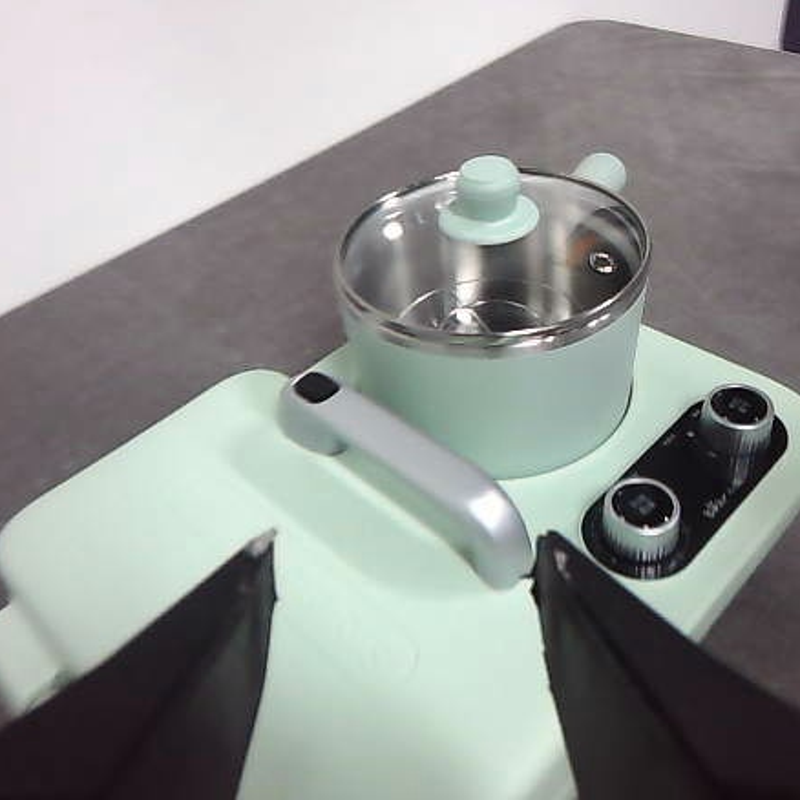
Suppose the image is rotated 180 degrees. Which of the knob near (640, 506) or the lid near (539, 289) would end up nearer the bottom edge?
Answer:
the lid
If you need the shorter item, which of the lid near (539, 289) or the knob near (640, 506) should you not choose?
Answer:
the lid
